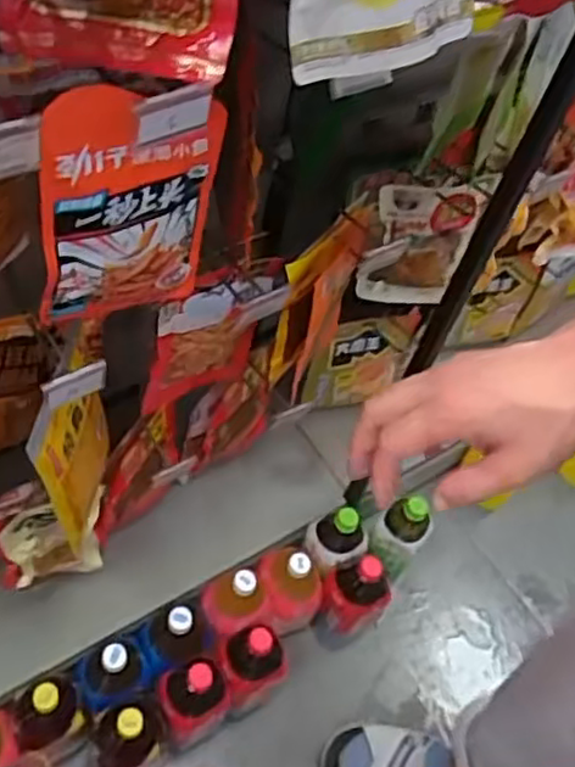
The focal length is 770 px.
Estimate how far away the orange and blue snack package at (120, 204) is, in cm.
65.0
